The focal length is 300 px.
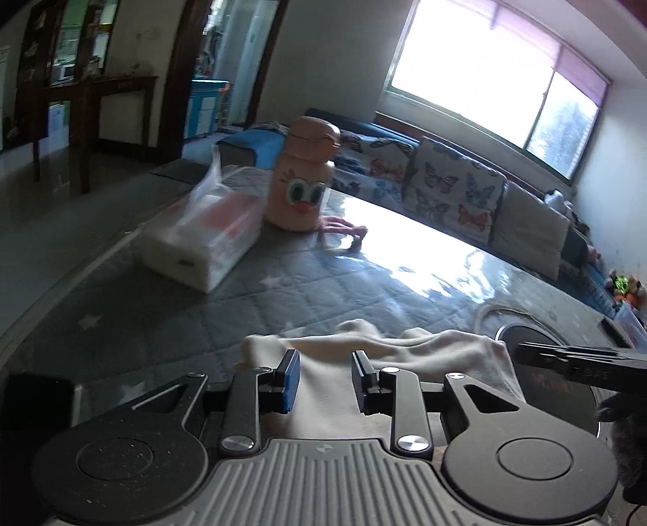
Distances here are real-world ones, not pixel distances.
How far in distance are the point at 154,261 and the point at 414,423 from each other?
280 mm

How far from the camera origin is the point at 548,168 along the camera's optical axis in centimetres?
214.0

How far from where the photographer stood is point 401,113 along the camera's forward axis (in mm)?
2149

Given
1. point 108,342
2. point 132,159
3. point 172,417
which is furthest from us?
point 132,159

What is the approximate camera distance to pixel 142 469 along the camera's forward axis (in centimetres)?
4.5

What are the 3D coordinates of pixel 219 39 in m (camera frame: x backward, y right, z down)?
(-2.669, -1.353, -3.103)

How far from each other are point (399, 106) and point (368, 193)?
47.75 inches

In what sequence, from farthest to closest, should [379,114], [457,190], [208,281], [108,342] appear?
[379,114]
[457,190]
[208,281]
[108,342]

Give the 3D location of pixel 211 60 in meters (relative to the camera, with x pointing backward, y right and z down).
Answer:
(-2.800, -1.450, -2.827)

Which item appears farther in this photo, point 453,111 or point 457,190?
point 453,111

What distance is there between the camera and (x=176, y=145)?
221.3 cm

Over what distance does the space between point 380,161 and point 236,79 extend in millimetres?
2819

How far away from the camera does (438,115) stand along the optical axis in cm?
210.6

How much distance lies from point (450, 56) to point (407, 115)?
2.513 feet

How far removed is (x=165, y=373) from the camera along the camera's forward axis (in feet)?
0.644

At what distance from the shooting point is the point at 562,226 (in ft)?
5.237

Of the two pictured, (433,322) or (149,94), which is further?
(149,94)

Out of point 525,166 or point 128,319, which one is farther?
point 525,166

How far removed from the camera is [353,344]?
0.244 metres

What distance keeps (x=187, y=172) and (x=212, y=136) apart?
49.59 inches

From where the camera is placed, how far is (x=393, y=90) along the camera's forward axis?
84.10 inches

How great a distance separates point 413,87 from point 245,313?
2689mm

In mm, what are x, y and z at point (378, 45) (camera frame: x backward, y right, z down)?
(-1447, 331, -1521)
